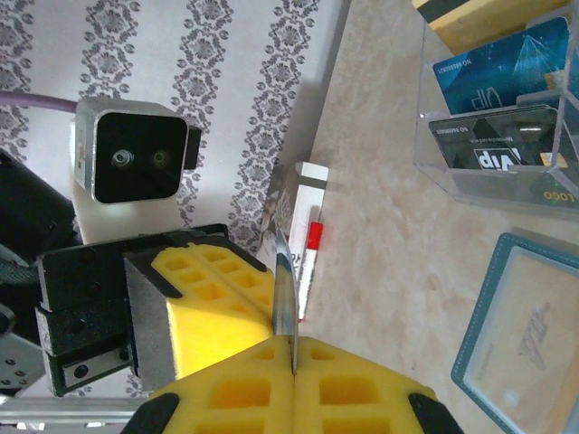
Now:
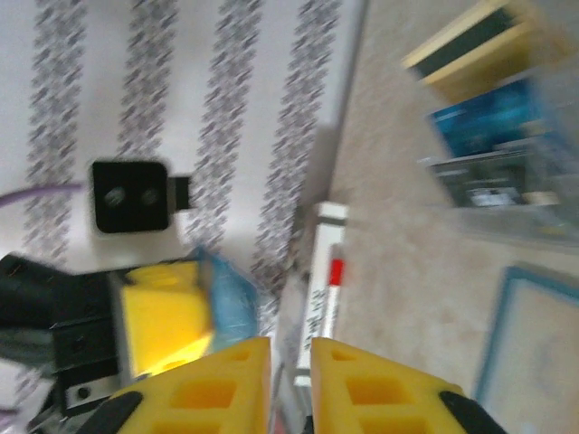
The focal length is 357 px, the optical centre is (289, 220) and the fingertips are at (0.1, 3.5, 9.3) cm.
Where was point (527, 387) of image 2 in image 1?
[513, 355]
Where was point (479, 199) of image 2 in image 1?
[480, 160]
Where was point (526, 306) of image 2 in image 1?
[520, 274]
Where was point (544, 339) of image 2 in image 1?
[536, 308]
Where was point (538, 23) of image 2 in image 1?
out of view
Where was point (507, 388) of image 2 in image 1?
[491, 356]
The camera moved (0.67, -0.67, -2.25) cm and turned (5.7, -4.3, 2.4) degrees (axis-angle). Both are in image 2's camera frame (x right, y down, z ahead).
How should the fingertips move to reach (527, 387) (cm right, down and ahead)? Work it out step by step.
Match in image 1: (513, 355)
Lens distortion: small
Without the rotation = (513, 355) rotated by (-5.7, 4.3, -2.4) degrees = (571, 395)
Shift in x = 571 − 527 = 44 px
Pixels from centre = 571 − 289 = 282 px
Depth = (focal length × move right − pixels from centre × move ahead) ÷ shift = (357 × 0.67 − 282 × (-2.25)) ÷ 44 = (239.19 − (-634.5)) ÷ 44 = 873.69 ÷ 44 = 19.9 cm
Right of the camera ≈ 13.5 cm
Down from the camera ≈ 9.4 cm
Offset = (right, down, depth) − fingertips = (13.5, 9.4, 19.9) − (0.1, 3.5, 9.3) = (13.4, 5.9, 10.6) cm
Between the fingers? no
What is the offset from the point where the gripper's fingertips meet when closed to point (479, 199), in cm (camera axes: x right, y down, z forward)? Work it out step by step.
Match in image 1: (480, 160)
Lens distortion: small
Without the rotation = (480, 160) rotated by (-5.7, 4.3, -2.4) degrees = (511, 185)
Shift in x = 511 − 479 = 32 px
Pixels from centre = 511 − 289 = 222 px
Depth = (focal length × move right − pixels from centre × move ahead) ÷ shift = (357 × 0.67 − 222 × (-2.25)) ÷ 32 = (239.19 − (-499.5)) ÷ 32 = 738.69 ÷ 32 = 23.1 cm
Right of the camera = (x − centre x) × depth ÷ focal length = (479 − 289) × 23.1 ÷ 357 = 12.3 cm
Down from the camera = (y − centre y) × depth ÷ focal length = (199 − 220) × 23.1 ÷ 357 = -1.4 cm
Offset = (right, down, depth) − fingertips = (12.3, -1.4, 23.1) − (0.1, 3.5, 9.3) = (12.2, -4.9, 13.8) cm
Between the fingers? no
